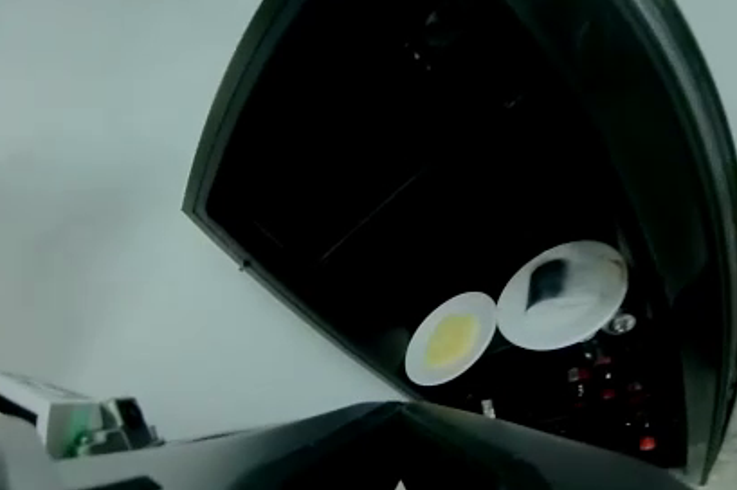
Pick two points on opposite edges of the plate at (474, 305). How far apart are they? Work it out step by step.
Physical span ≈ 15.3 cm
Edges: (410, 379), (490, 299)
Apparent span = √((490 - 410)² + (379 - 299)²) = 113 px
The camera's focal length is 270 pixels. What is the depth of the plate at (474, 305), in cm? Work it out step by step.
Depth = focal length × physical span / apparent span = 270 × 15.3 / 113 = 36.6 cm
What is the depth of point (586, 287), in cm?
24.3
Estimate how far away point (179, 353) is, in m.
0.295
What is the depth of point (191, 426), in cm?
26.7
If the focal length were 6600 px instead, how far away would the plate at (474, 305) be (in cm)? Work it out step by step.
Depth = focal length × physical span / apparent span = 6600 × 15.3 / 113 = 893.6 cm
